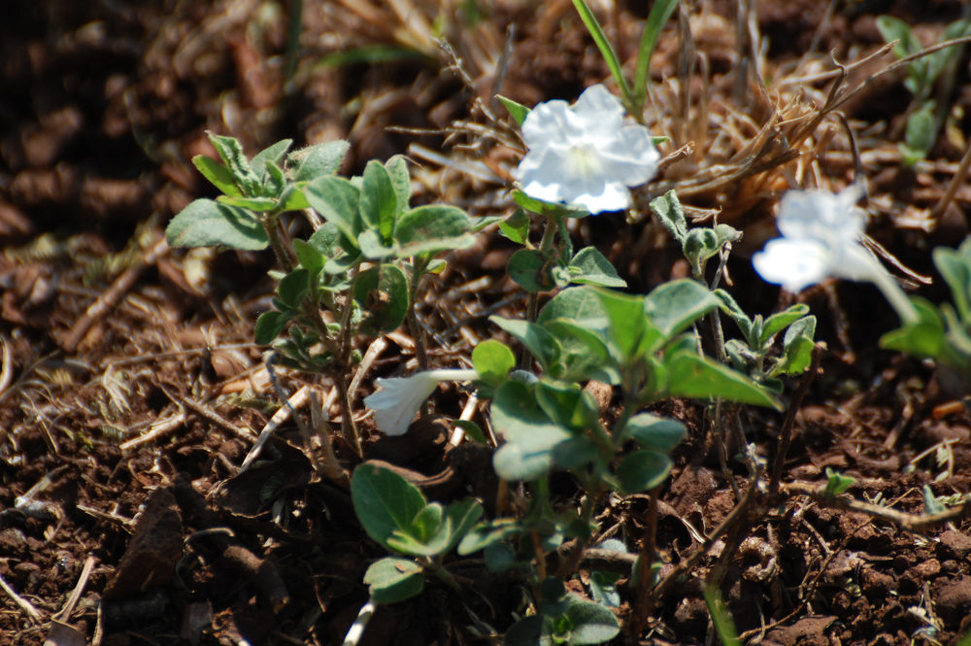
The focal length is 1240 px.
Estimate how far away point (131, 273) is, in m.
0.35
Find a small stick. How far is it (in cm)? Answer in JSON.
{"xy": [790, 421], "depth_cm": 23.9}
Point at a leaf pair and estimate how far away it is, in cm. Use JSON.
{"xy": [405, 528], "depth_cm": 24.2}
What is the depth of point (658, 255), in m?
0.32
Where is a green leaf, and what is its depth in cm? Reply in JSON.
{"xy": [712, 381], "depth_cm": 20.6}
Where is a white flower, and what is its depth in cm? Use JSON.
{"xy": [823, 245], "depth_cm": 20.6}
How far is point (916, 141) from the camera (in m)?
0.34
